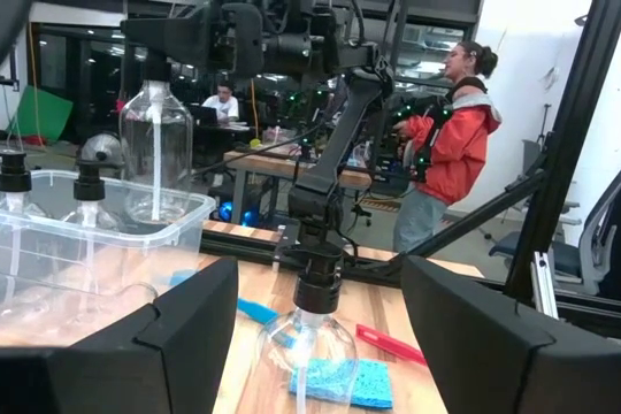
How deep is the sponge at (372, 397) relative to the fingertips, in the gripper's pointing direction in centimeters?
18.0
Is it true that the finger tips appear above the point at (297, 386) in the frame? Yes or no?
Yes.
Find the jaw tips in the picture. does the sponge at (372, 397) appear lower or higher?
Lower.
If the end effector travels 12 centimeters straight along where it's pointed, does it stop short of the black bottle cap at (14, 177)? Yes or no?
Yes.
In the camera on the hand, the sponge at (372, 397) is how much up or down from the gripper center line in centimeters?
down: 23.9
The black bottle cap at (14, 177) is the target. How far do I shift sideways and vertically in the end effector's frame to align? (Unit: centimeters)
left: 27.5; down: 3.6
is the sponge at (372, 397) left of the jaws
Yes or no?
No.
